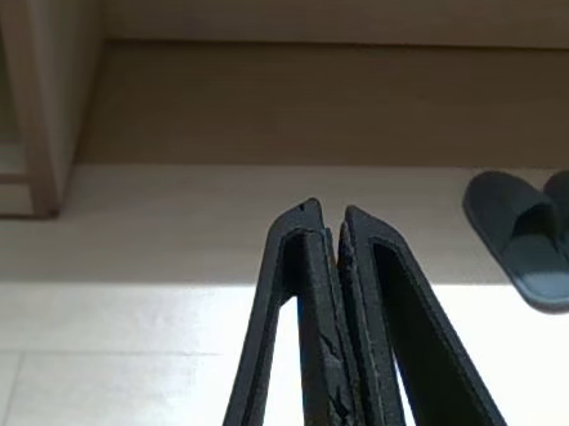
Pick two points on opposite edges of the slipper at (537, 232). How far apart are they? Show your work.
Actual size ≈ 11.1 cm
Edge pixels: (497, 262), (561, 216)
Size in the image = sqrt((561 - 497)^2 + (262 - 216)^2) = 79 px
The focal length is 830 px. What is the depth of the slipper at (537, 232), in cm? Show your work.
Distance from the camera = focal length * actual size / size in the image = 830 * 11.1 / 79 = 116.6 cm
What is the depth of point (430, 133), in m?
1.358
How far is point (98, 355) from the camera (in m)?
0.982
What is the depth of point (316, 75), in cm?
148.0
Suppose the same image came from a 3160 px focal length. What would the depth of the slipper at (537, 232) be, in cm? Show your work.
Distance from the camera = focal length * actual size / size in the image = 3160 * 11.1 / 79 = 444.0 cm
